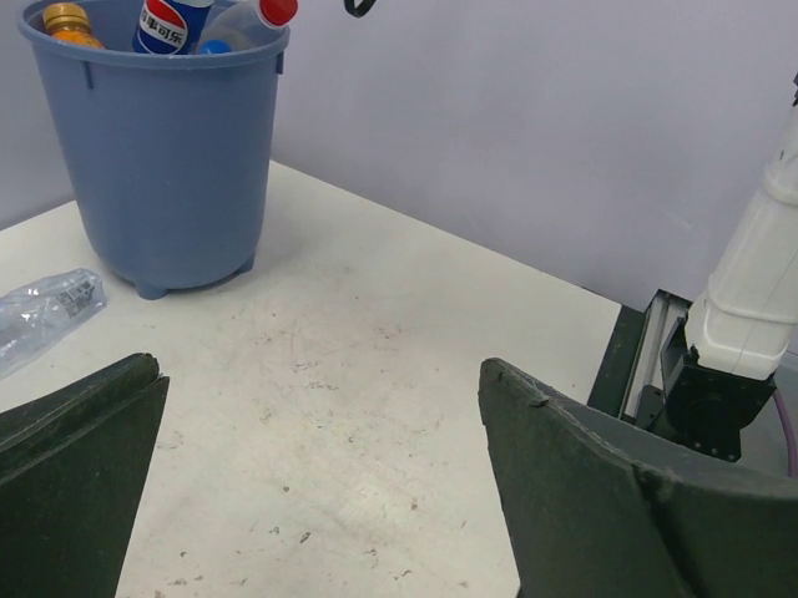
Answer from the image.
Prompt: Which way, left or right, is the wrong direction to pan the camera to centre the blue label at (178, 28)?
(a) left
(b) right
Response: b

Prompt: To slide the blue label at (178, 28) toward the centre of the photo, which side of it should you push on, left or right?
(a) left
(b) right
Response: a

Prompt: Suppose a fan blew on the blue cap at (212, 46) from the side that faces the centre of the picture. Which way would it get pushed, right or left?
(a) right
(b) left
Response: b

